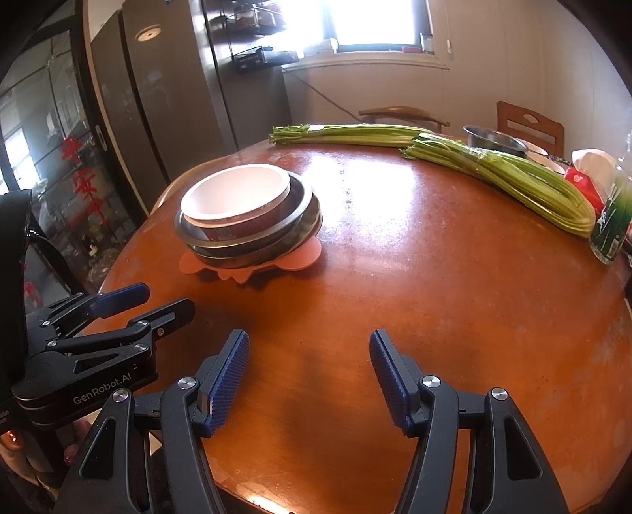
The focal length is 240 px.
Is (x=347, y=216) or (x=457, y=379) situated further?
(x=347, y=216)

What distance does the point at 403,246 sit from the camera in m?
0.26

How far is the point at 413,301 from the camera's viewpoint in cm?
20.4

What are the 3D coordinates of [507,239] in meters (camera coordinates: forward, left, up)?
(0.237, -0.252, 0.040)

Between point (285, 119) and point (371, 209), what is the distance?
120.8 cm

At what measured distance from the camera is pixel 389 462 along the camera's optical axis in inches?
4.65

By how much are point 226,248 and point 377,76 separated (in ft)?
4.36

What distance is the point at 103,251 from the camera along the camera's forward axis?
1090mm

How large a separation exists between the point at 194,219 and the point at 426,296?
0.22 m

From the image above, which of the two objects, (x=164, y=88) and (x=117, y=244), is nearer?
(x=164, y=88)

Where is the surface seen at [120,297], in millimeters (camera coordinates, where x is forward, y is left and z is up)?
(155, 158, -22)

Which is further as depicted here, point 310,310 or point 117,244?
point 117,244

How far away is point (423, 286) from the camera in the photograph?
213 mm

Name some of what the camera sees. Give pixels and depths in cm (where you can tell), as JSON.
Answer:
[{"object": "green bottle", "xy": [614, 222]}, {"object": "red-and-white paper bowl", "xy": [237, 198], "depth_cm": 24.9}, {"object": "steel bowl", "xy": [494, 140]}]

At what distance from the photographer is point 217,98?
0.72 m

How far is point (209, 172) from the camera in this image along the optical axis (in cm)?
52.7

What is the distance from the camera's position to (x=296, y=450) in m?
0.13

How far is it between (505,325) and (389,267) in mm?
132
